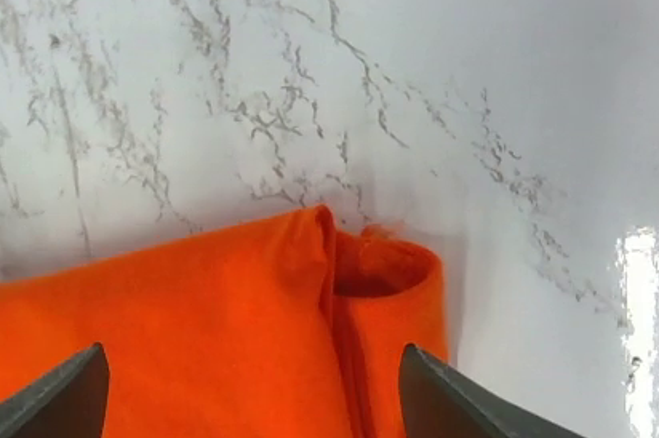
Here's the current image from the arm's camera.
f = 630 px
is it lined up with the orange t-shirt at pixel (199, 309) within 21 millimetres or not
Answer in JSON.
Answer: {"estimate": false}
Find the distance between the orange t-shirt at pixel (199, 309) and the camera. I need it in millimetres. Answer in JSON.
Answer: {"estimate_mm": 212}
